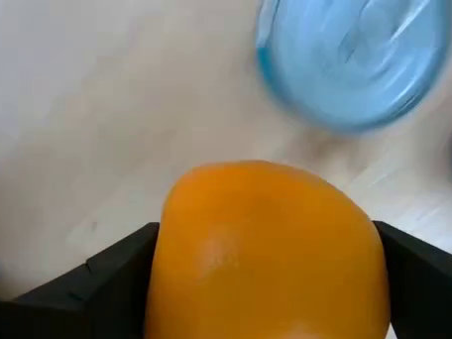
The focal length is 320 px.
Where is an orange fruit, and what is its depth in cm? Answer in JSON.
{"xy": [269, 282], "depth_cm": 7.2}
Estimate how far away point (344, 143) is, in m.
0.19
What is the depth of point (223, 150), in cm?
17.9
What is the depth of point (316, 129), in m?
0.18
